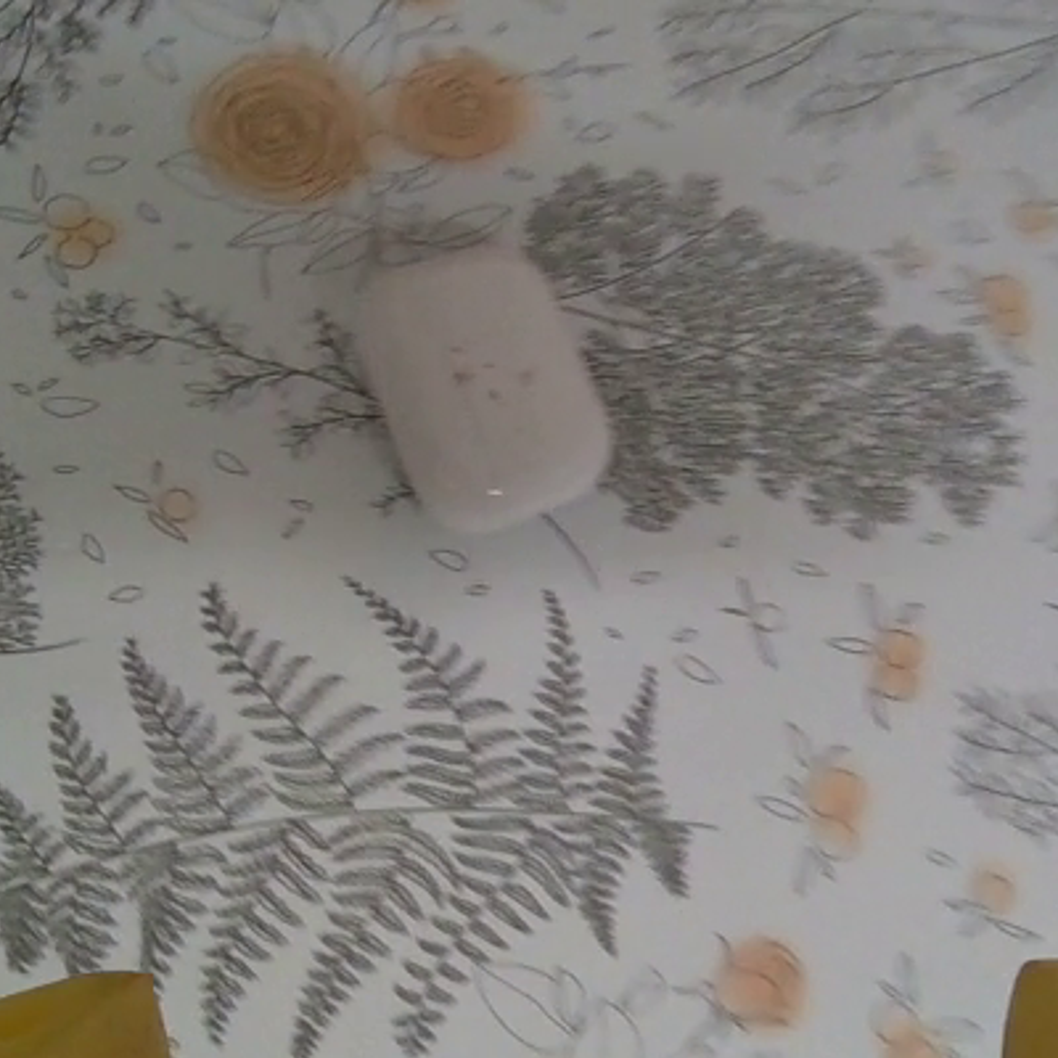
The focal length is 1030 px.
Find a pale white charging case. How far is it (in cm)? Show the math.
Pixel: (485, 390)
Edge pixels: (429, 260), (533, 515)
Size in the image = √((533 - 429)² + (515 - 260)²) = 275 px
Real size ≈ 5.9 cm
Depth = focal length · real size / size in the image = 1030 · 5.9 / 275 = 22.1 cm
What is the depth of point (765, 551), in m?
0.238
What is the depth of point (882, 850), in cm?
23.0
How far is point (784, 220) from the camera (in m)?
0.253
